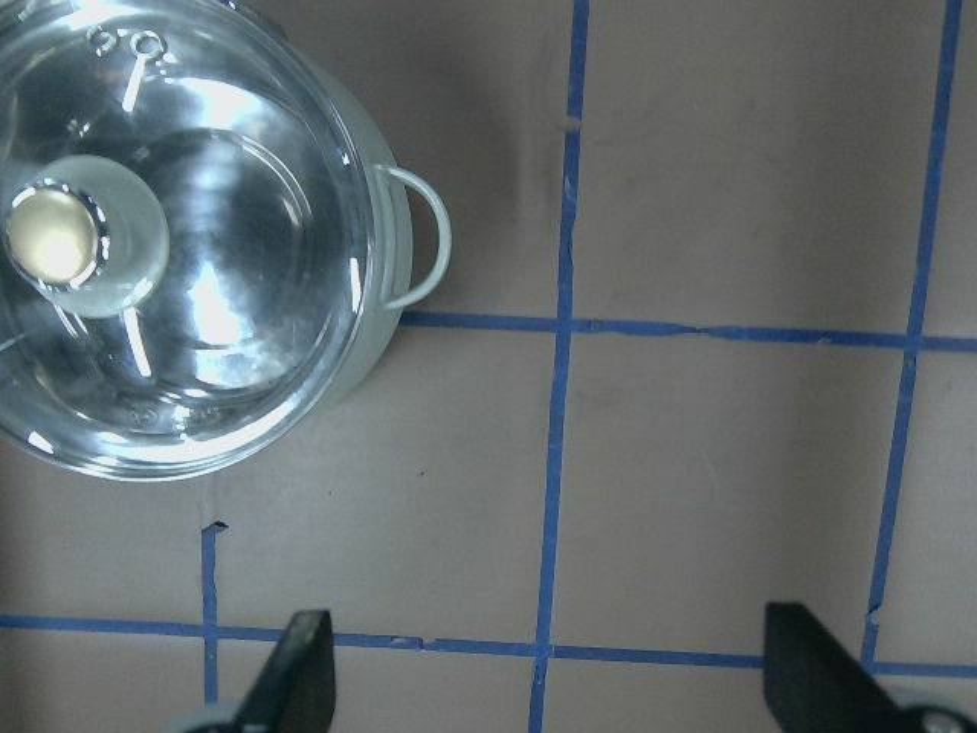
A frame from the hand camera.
Ignoring sideways offset, the pot at pixel 205,268 is ahead of the fingertips along the tool axis by 0.215 meters.
In gripper coordinates, the vertical delta from the gripper's pointing axis to the pot at pixel 205,268 is 0.085 meters up.
To line up with the pot at pixel 205,268, the gripper must shift left.
